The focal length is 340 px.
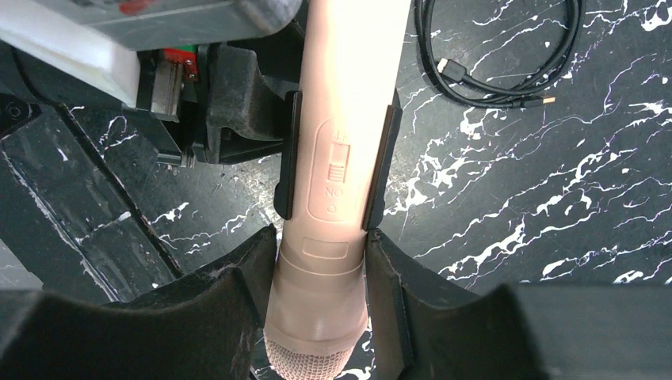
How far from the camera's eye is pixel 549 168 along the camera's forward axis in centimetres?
34.2

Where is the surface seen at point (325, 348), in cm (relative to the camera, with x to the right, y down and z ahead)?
(-0.5, 6.2, 13.6)

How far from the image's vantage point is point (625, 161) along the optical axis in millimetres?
345

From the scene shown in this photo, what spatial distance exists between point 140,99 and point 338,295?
0.309 feet

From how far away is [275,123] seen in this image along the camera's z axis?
0.126 metres

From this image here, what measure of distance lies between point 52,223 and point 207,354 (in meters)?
0.360

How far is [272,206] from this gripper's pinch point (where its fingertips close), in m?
0.194

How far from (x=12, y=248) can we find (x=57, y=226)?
1.99 inches

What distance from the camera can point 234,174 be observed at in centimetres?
32.6

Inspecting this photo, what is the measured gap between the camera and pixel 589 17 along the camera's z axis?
0.312m

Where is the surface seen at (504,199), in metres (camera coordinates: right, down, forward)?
(0.170, 0.006, 0.347)

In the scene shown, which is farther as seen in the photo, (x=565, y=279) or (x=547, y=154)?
(x=565, y=279)

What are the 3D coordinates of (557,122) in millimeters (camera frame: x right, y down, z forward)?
(215, -69, 332)

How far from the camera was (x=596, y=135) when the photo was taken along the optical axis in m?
0.337

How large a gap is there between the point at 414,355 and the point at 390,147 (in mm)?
77

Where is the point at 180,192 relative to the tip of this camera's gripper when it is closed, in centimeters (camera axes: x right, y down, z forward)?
(-14.2, -1.8, 17.8)

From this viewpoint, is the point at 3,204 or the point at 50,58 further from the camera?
the point at 3,204

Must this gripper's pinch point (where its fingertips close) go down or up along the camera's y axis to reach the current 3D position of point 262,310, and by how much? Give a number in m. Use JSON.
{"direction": "down", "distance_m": 0.022}

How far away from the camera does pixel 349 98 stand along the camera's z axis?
0.110 meters

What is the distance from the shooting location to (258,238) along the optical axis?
0.407ft

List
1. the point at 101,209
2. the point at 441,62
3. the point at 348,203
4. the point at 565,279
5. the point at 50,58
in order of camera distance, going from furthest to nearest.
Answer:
the point at 565,279, the point at 101,209, the point at 441,62, the point at 348,203, the point at 50,58

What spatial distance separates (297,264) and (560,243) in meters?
0.343

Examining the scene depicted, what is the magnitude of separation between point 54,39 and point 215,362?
0.229 feet

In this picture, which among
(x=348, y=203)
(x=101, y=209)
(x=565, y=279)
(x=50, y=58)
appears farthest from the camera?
(x=565, y=279)

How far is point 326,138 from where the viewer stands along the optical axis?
11.5 centimetres

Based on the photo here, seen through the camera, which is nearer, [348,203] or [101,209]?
[348,203]

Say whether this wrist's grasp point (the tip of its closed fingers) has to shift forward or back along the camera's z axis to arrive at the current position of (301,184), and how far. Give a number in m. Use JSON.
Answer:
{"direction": "back", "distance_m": 0.027}
